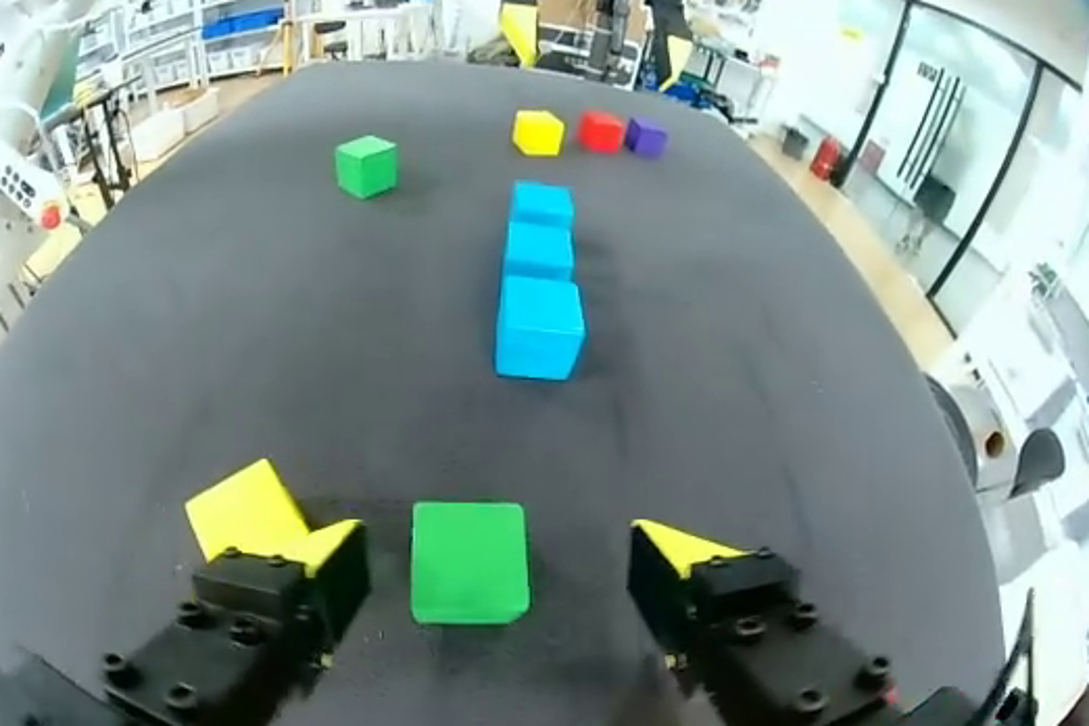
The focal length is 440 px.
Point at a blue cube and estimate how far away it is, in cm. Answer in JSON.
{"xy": [539, 324], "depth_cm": 16.3}
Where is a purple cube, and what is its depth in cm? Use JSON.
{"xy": [647, 140], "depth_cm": 36.8}
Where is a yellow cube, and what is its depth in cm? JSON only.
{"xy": [539, 134], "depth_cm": 32.3}
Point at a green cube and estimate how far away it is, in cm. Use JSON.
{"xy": [470, 547], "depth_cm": 10.1}
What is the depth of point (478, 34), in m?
3.165
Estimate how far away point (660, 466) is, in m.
0.162
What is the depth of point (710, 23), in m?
3.029
